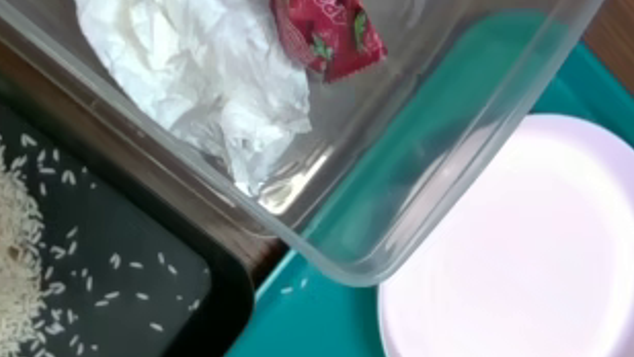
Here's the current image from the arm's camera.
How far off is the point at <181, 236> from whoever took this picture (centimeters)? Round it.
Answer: 33
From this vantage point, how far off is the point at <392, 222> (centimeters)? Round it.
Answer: 27
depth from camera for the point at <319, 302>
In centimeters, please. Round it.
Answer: 36
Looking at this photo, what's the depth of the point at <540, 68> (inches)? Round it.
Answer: 11
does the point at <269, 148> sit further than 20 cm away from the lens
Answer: Yep.
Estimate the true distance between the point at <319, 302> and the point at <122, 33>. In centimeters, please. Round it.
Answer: 17
